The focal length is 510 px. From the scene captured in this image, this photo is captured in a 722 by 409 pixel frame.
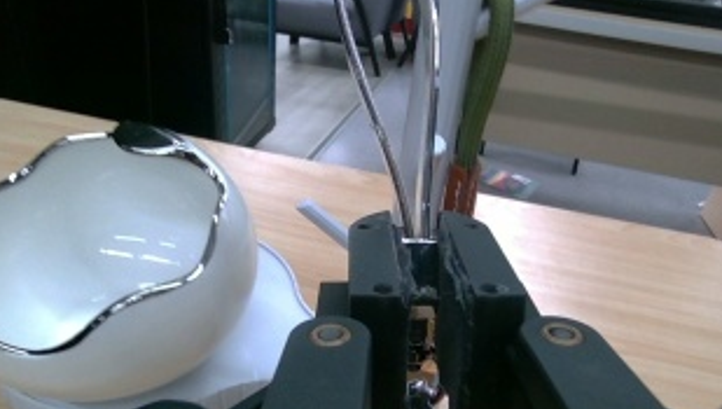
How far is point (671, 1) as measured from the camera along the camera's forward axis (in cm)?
132.2

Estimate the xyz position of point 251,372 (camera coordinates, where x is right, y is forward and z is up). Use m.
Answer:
(-0.056, 0.257, -0.086)

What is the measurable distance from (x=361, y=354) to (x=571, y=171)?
2.396m

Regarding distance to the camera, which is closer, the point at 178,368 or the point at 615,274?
the point at 178,368

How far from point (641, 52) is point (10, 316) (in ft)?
5.012

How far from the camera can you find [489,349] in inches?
3.04

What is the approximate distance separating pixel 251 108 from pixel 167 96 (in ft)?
1.717

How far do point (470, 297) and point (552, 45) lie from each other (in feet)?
4.937

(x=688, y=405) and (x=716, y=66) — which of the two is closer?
(x=688, y=405)

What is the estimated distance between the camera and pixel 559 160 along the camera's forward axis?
7.789 ft

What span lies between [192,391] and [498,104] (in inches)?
56.26

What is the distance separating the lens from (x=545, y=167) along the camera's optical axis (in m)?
2.284

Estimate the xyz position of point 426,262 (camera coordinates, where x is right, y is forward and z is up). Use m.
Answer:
(0.013, 0.104, -0.012)

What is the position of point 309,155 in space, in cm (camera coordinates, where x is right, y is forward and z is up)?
(-21.1, 212.2, 20.1)

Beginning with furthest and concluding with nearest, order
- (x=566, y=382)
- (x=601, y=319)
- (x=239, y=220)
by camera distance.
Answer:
(x=601, y=319) > (x=239, y=220) > (x=566, y=382)

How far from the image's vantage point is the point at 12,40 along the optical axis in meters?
1.220

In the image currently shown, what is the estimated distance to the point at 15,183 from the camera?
25.4 cm

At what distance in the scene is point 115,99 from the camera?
4.598 feet

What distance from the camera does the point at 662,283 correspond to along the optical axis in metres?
0.386

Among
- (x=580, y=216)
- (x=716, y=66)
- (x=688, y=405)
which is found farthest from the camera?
(x=716, y=66)

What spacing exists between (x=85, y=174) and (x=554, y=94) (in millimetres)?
1428

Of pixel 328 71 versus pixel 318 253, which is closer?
pixel 318 253

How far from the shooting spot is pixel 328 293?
8.9 cm
